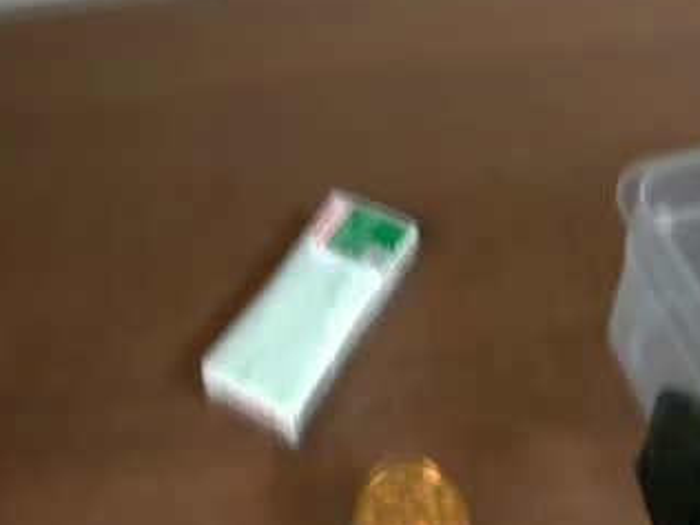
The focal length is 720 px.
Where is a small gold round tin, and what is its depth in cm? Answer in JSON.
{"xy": [410, 517], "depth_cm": 24.7}
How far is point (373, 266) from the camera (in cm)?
35.8
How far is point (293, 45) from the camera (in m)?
0.574
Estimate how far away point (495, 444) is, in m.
0.316
